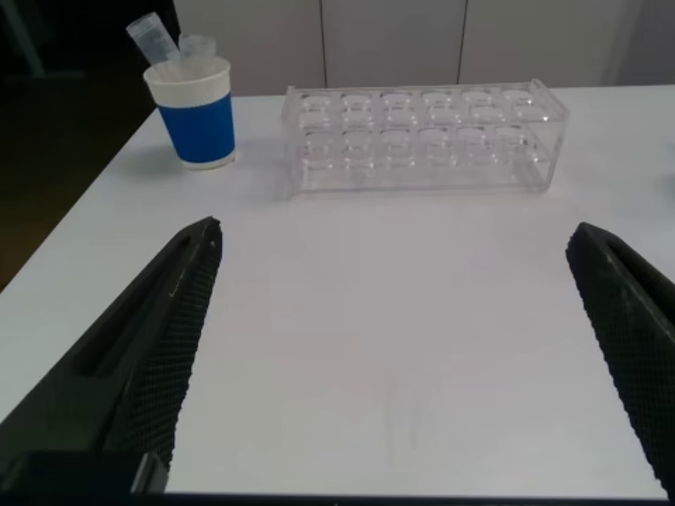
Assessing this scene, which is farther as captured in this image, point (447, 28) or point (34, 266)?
point (447, 28)

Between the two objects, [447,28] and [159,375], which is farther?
[447,28]

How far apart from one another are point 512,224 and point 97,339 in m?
0.351

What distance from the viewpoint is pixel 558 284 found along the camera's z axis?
0.318 m

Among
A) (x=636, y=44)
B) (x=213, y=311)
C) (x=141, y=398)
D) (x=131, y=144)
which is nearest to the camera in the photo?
(x=141, y=398)

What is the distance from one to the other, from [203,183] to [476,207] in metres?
0.259

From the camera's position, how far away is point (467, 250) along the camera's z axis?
0.352 metres

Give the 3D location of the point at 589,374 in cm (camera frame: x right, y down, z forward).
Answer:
(14.9, 7.2, 26.2)

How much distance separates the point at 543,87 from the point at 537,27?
0.876 metres

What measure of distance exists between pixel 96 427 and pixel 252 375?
0.215 meters

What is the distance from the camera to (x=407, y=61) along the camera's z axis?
1315 millimetres

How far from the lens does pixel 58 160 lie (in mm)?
2121

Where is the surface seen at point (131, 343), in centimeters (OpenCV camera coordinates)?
(-3.5, 1.5, 7.9)

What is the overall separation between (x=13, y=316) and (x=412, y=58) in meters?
1.242

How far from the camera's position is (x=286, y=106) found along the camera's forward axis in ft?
1.295

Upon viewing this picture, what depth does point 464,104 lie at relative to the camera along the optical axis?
1.289 ft

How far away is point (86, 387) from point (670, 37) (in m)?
1.503

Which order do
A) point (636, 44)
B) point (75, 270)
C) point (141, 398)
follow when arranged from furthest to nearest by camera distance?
point (636, 44)
point (75, 270)
point (141, 398)

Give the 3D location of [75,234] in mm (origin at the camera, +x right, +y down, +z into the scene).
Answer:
(-223, -16, 393)

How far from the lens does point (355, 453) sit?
0.773ft

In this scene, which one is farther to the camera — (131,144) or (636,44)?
(636,44)

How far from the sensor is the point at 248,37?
1.162 metres

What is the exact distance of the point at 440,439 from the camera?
238 mm
